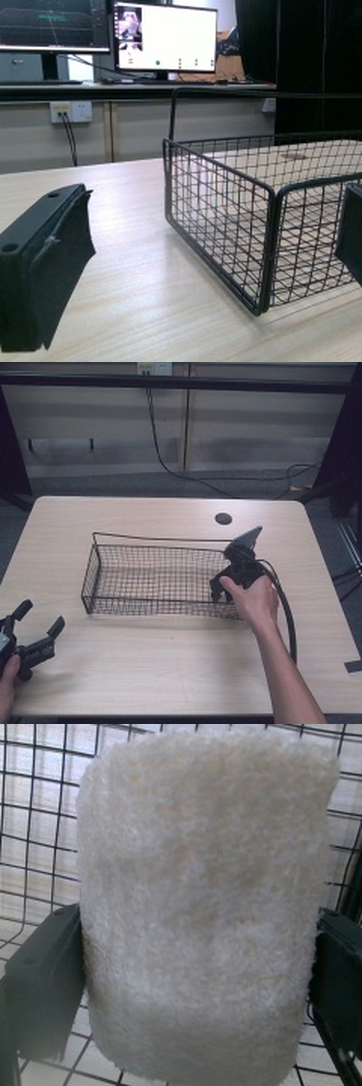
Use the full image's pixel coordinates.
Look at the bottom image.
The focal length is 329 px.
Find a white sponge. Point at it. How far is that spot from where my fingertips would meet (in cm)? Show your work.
Where the fingertips would meet: pixel (188, 923), depth ≈ 11.2 cm
White sponge: pixel (202, 906), depth ≈ 6.1 cm
Ahead = object depth - fingertip depth = 6.1 - 11.2 = -5.1 cm
Right of the fingertips ≈ -0.1 cm
Down from the fingertips ≈ -0.6 cm
Straight-line distance = √(ahead² + right² + down²) = √((-5.1)² + (-0.1)² + (-0.6)²) = 5.1 cm
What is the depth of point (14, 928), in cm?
15.8
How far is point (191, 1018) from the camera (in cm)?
6.9
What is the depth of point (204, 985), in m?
0.066
